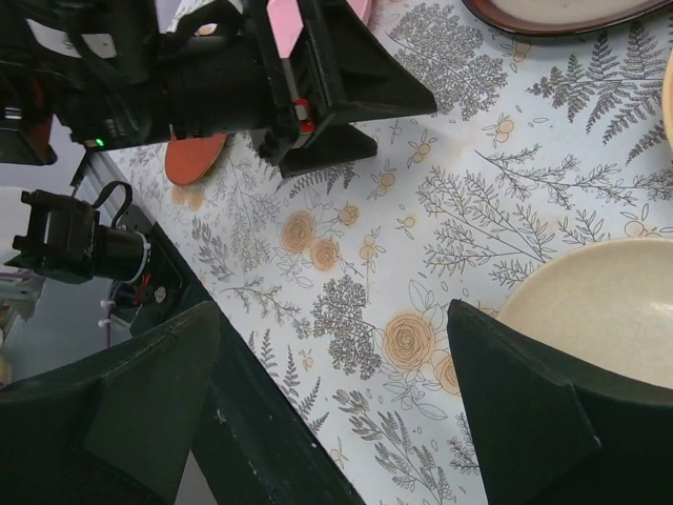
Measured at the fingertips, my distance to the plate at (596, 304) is 16.8 centimetres.
